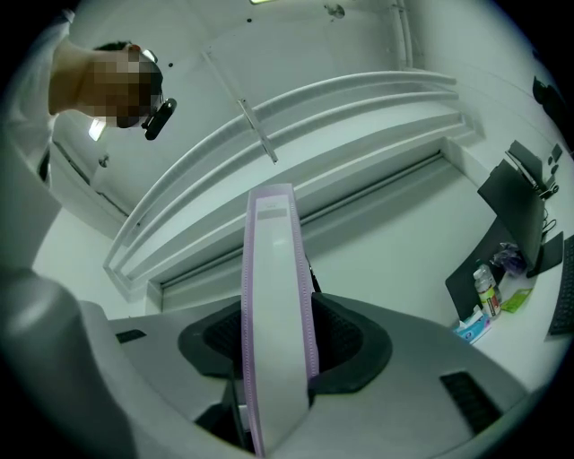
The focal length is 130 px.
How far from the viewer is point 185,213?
3.525 ft

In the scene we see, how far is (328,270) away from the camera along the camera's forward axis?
0.796m

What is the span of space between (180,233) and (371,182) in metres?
1.708

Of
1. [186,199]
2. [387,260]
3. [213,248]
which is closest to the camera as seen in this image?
[387,260]

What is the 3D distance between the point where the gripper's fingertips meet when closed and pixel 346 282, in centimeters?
76.4

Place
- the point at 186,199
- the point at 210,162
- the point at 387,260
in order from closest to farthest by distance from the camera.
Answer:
the point at 387,260
the point at 210,162
the point at 186,199

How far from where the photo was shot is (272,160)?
2.737 feet

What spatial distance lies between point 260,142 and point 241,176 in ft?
0.974

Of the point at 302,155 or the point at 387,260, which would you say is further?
the point at 302,155

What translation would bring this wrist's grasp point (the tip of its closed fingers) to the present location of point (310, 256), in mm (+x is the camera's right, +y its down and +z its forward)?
(178, 142, 778)

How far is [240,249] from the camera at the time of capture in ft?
3.583

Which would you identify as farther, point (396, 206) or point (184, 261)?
point (184, 261)

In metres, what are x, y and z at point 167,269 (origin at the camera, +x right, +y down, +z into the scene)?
(-1.203, 0.427, 1.092)

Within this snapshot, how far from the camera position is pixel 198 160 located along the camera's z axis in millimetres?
699

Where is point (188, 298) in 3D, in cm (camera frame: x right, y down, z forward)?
(-94.5, 70.1, 107.3)

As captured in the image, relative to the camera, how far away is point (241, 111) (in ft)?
2.120

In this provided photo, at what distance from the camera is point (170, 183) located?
0.737m

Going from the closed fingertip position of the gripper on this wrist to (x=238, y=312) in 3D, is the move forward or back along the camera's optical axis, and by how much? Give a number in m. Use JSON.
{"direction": "back", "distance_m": 0.036}

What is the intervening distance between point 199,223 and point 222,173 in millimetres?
521

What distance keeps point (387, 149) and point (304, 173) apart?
2.352 feet

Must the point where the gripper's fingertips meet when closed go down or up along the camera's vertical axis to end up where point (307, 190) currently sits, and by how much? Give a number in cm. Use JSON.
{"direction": "up", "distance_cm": 30.8}

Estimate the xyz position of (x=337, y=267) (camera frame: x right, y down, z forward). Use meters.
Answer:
(0.323, 0.246, 0.785)

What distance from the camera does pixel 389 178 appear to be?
91.2cm

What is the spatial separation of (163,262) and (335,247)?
1709 mm

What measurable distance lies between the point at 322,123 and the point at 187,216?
1.306 m

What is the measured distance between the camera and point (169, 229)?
112.6 cm

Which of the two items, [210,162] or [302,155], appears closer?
[210,162]
